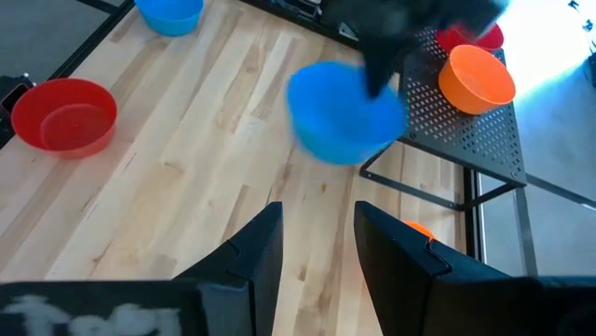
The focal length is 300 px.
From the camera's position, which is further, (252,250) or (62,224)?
(62,224)

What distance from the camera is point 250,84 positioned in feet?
1.865

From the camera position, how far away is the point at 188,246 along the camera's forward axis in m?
0.414

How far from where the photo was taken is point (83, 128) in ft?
1.451

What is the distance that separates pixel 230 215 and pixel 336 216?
0.169m

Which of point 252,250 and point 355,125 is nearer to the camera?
point 252,250

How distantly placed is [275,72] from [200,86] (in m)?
0.149

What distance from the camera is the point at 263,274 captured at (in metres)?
0.068

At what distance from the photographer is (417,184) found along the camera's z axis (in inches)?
22.41

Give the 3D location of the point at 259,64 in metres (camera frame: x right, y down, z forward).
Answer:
(-0.072, -0.198, 0.596)

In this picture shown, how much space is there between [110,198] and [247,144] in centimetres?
21.4

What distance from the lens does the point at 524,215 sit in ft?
5.781

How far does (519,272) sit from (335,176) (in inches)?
63.02

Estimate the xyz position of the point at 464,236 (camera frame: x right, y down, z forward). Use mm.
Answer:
(303, 127, 544)

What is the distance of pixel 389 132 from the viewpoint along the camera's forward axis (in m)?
0.310

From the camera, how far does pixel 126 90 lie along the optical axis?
1.618ft

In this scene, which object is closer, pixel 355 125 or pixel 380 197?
pixel 355 125

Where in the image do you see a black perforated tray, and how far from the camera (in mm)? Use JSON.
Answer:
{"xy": [438, 121], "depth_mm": 459}
